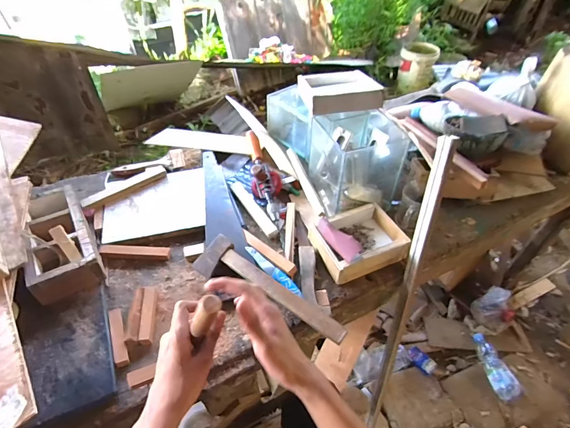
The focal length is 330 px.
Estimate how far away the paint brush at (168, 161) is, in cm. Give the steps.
Edge pixels: (115, 167), (201, 159)
Real span across the line of sight: about 22.5 cm
Apparent span = sqrt((201 - 115)^2 + (167 - 159)^2) = 86 px
Depth = focal length * real span / apparent span = 330 * 22.5 / 86 = 86.3 cm
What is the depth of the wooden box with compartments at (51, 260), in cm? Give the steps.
Edge pixels: (34, 198), (74, 295)
Real span across the line of sight: about 20.4 cm
Apparent span = sqrt((74 - 34)^2 + (295 - 198)^2) = 105 px
Depth = focal length * real span / apparent span = 330 * 20.4 / 105 = 64.1 cm
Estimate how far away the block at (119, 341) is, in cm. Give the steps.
Edge pixels: (113, 309), (122, 366)
Real span across the line of sight: about 9.7 cm
Apparent span = sqrt((122 - 113)^2 + (366 - 309)^2) = 58 px
Depth = focal length * real span / apparent span = 330 * 9.7 / 58 = 55.2 cm
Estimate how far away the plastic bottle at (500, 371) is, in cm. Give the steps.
Edge pixels: (472, 335), (517, 397)
Real span across the line of sight: about 27.8 cm
Apparent span = sqrt((517 - 472)^2 + (397 - 335)^2) = 77 px
Depth = focal length * real span / apparent span = 330 * 27.8 / 77 = 119.1 cm
